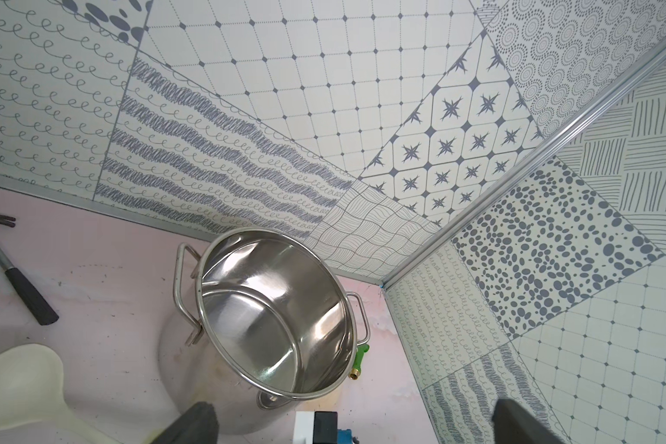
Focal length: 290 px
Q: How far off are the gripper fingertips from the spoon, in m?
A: 0.401
